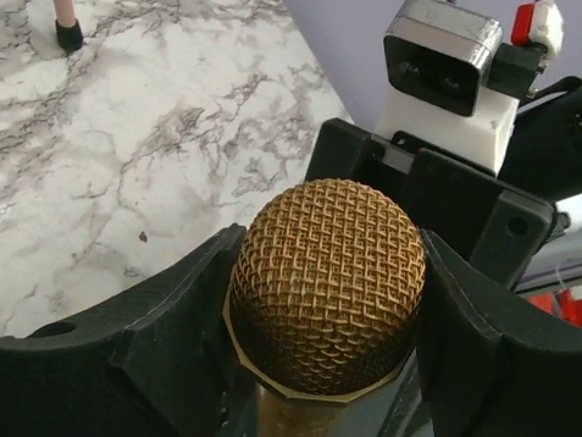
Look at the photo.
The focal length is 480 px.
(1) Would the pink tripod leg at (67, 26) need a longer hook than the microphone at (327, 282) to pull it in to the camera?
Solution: yes
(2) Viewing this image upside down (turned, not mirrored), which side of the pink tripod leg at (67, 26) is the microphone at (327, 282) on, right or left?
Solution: left
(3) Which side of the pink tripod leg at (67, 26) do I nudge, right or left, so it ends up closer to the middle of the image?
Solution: left
